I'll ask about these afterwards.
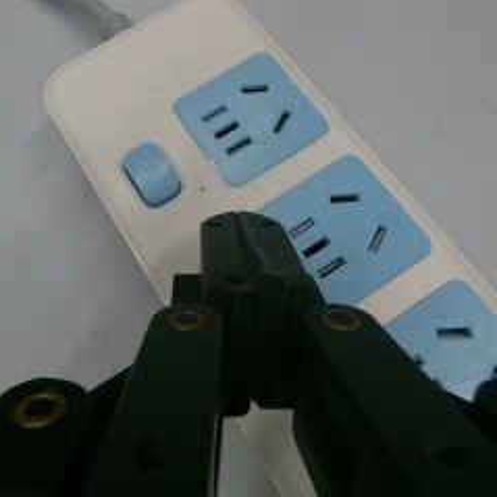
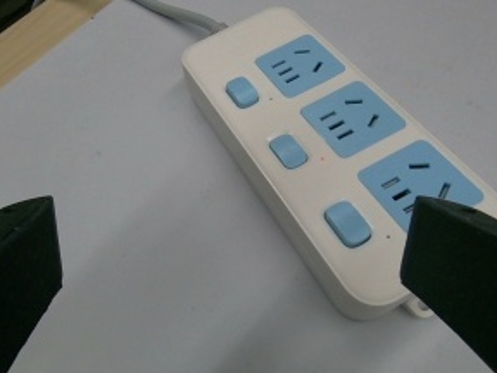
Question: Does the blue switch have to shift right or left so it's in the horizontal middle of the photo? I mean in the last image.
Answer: left

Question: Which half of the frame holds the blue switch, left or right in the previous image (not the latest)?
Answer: left

